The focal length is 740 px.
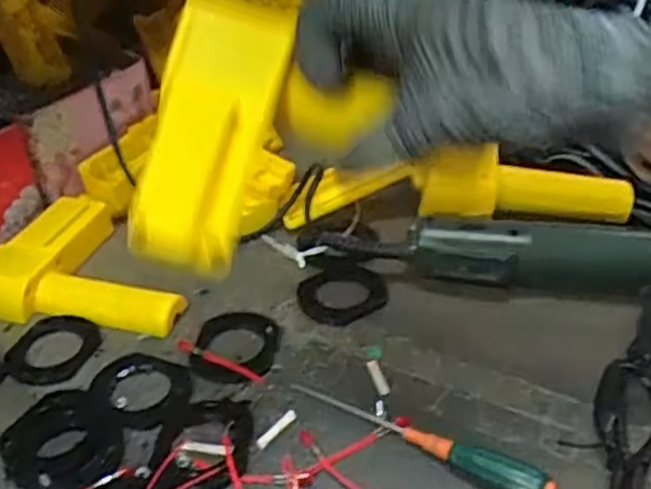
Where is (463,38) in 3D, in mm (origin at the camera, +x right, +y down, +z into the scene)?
(50, -74, 270)

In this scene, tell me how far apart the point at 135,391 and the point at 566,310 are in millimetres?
267

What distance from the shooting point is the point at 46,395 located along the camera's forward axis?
41.6 cm

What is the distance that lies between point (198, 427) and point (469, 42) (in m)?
0.242

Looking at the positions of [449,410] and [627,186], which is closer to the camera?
[449,410]

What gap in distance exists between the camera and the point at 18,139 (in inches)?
20.99

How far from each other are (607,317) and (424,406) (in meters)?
0.138

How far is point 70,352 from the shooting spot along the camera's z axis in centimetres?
45.7

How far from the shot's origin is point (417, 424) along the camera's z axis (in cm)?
38.8

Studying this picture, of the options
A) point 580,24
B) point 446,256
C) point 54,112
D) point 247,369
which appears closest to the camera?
point 580,24

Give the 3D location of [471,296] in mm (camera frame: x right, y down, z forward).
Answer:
(94, 33, 481)

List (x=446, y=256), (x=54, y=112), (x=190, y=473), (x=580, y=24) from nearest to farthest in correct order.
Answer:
(x=580, y=24)
(x=190, y=473)
(x=446, y=256)
(x=54, y=112)

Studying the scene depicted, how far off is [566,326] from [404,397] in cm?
11.9

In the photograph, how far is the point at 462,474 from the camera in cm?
36.4

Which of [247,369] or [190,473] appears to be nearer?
[190,473]

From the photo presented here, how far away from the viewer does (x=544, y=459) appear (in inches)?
14.86

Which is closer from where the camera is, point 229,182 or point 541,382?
point 229,182

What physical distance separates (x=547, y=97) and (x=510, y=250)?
0.665 ft

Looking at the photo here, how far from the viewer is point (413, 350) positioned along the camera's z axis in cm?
44.1

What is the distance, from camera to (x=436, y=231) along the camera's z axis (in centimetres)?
48.5

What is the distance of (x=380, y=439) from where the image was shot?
0.382 meters

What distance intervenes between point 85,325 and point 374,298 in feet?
0.615

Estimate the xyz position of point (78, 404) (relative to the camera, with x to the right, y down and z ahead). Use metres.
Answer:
(-0.139, 0.090, 0.409)
